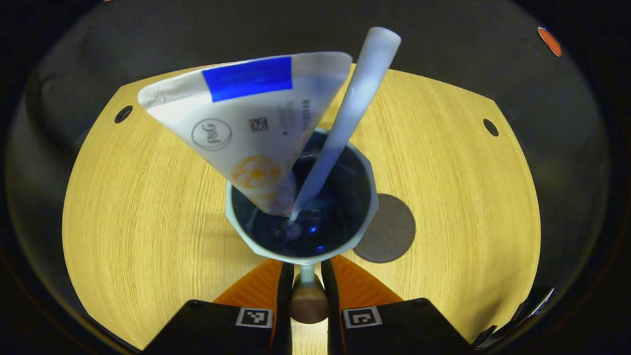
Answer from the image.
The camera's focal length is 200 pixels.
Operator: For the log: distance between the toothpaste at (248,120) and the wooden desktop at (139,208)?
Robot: 32.4 cm
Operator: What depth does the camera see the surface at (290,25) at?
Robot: 25.7 cm
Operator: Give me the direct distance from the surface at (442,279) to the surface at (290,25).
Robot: 55.1 cm
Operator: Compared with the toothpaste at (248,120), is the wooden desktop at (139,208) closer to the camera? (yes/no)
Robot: no
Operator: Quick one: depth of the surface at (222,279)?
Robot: 20.4 cm
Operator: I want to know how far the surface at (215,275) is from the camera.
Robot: 20.5 cm
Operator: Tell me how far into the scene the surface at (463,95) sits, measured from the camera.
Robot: 40.6 cm
